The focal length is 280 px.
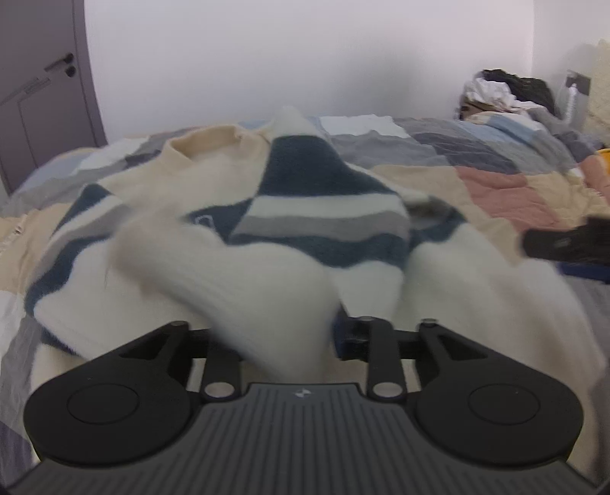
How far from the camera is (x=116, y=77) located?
0.806 meters

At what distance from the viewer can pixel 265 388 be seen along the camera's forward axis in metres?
0.062

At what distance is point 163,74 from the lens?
0.849 metres

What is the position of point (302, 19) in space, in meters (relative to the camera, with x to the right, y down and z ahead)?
(-0.001, -0.800, 0.803)

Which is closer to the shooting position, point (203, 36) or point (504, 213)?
point (504, 213)

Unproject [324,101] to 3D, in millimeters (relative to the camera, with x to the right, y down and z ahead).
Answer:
(81, -541, 1009)

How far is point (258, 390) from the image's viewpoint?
2.41 inches

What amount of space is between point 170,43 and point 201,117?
335mm

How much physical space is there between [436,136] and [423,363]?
0.404m

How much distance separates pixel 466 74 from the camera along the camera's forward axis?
3.133ft

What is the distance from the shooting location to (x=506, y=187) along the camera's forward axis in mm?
285

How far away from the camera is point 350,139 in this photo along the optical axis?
386 mm

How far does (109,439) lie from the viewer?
0.037m

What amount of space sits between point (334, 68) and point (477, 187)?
0.882 meters

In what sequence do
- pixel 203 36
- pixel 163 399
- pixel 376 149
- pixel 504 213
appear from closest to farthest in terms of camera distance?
1. pixel 163 399
2. pixel 504 213
3. pixel 376 149
4. pixel 203 36

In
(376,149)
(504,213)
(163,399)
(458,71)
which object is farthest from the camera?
(458,71)

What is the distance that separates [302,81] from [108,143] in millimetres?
838

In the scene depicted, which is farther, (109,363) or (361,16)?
(361,16)

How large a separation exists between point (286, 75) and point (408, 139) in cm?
75.5

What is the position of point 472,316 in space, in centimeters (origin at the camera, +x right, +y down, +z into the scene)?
(10.2, 4.5, 14.8)

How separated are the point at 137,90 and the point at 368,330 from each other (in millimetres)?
1188

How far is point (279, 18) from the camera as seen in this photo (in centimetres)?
79.1
